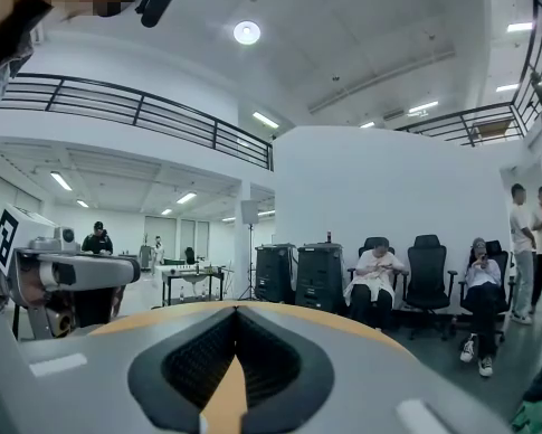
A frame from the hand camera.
**Question:** I'd like the distance from the camera to the point at (153, 84). [m]
**Answer:** 2.11

**Question:** Which is nearest the camera out of the point at (364, 197) and the point at (244, 198)?
**Answer:** point at (364, 197)

**Question:** Report the depth value at the point at (350, 211). [m]
**Answer:** 2.46

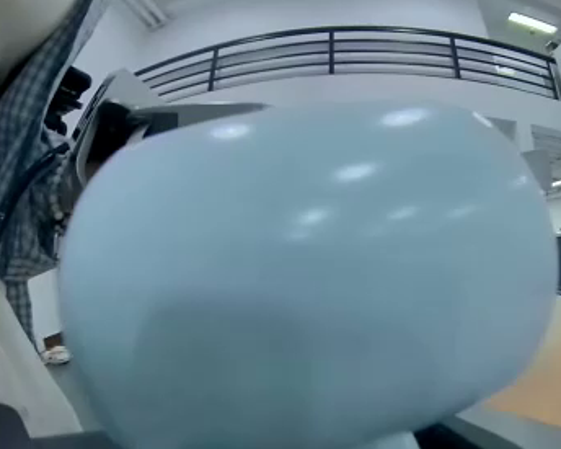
**Question:** I'd like the distance from the camera to the point at (454, 62). [m]
**Answer:** 2.12

**Question:** Which is nearest the camera out of the point at (558, 133) and the point at (512, 79)?
**Answer:** point at (558, 133)

**Question:** Report the depth value at the point at (491, 108). [m]
**Answer:** 1.85

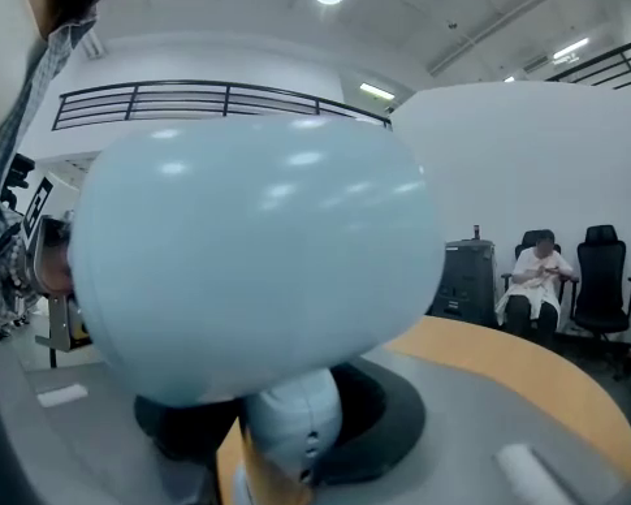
**Question:** I'd like the distance from the camera to the point at (420, 108). [m]
**Answer:** 2.42

**Question:** Which is nearest the camera out of the point at (452, 212) and the point at (446, 268)?
**Answer:** point at (446, 268)

**Question:** Report the depth value at the point at (453, 163). [m]
**Answer:** 2.16

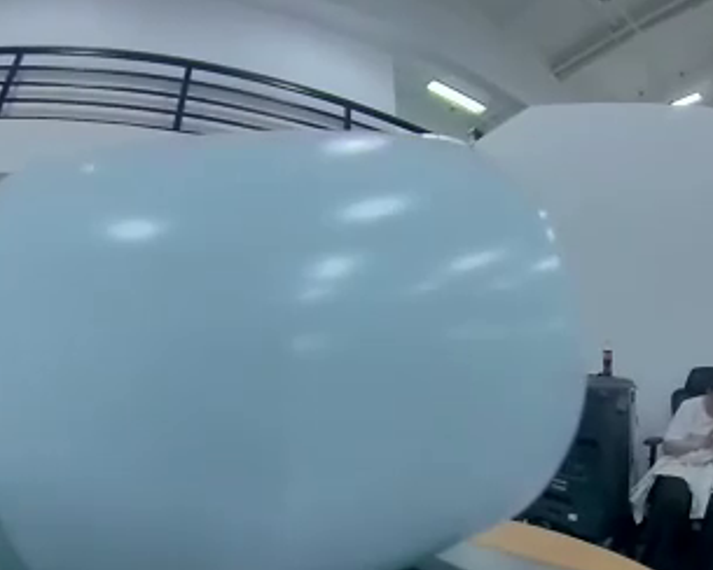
**Question:** I'd like the distance from the camera to the point at (94, 66). [m]
**Answer:** 2.14

**Question:** Which is nearest the camera out of the point at (604, 491) and the point at (129, 92)?
**Answer:** point at (604, 491)

**Question:** Report the depth value at the point at (569, 503). [m]
**Answer:** 1.55

